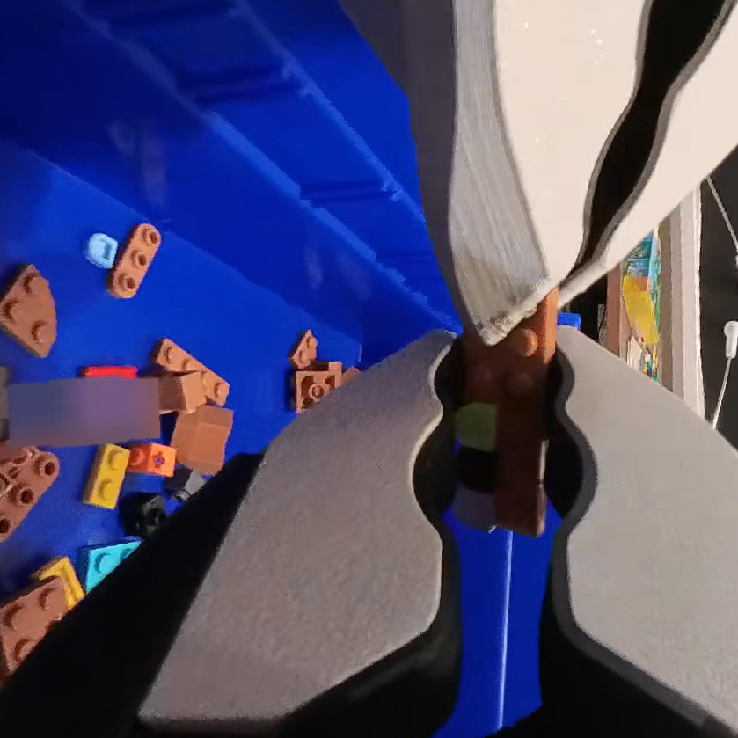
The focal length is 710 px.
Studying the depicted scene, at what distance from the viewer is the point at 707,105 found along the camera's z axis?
0.09 metres

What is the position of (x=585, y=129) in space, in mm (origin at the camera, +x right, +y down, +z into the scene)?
(28, -30, 85)

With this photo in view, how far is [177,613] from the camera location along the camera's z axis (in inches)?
3.05

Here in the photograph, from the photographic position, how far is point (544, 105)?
0.264 ft

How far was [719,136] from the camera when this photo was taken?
0.10m

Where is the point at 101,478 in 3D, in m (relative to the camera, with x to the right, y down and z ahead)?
(-0.066, 0.029, 0.203)

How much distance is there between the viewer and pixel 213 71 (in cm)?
15.6

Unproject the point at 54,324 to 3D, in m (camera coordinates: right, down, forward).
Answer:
(-0.073, -0.011, 0.193)

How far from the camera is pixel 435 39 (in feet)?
0.26

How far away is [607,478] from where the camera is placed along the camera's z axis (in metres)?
0.09

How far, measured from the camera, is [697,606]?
0.07 m

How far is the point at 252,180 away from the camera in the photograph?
0.644 ft
